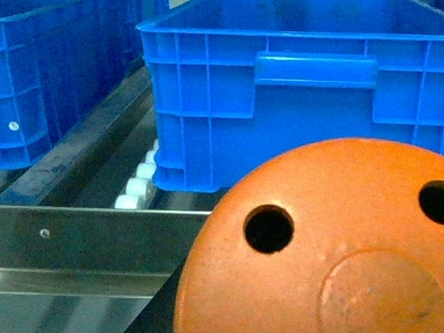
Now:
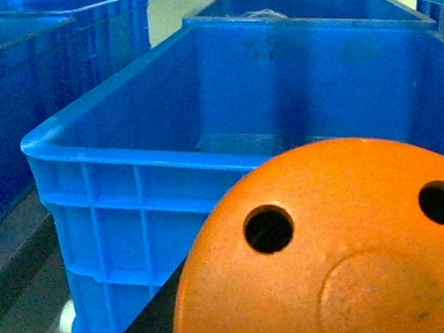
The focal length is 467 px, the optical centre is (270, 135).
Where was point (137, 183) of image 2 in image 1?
[205, 46]
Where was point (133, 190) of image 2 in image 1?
[202, 53]
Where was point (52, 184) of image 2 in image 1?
[153, 52]
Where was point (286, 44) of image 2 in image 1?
[289, 5]
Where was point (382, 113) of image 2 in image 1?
hidden
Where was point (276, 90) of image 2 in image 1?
hidden
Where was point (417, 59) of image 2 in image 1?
[392, 17]
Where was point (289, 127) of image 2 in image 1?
hidden
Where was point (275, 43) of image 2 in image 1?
[280, 4]
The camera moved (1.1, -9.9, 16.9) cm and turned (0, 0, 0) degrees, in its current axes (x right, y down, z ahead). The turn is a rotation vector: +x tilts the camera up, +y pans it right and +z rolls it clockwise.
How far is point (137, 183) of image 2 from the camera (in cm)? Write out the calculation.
Match in image 1: (205, 46)
Lens distortion: small
With the camera's turn undone = (205, 46) rotated by (0, 0, 0) degrees = (205, 46)
Shift in y = 46 - 183 = -137 px
Pixels from centre = 46 - 135 = -89 px
Depth = (focal length * move down - pixels from centre * move ahead) / shift = (467 * (-9.9) - (-89) * 16.9) / (-137) = (-4623.3 - (-1504.1)) / (-137) = -3119.2 / (-137) = 22.8 cm
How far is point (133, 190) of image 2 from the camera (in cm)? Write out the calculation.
Match in image 1: (202, 53)
Lens distortion: small
With the camera's turn undone = (202, 53) rotated by (0, 0, 0) degrees = (202, 53)
Shift in y = 53 - 190 = -137 px
Pixels from centre = 53 - 135 = -82 px
Depth = (focal length * move down - pixels from centre * move ahead) / shift = (467 * (-9.9) - (-82) * 16.9) / (-137) = (-4623.3 - (-1385.8)) / (-137) = -3237.5 / (-137) = 23.6 cm
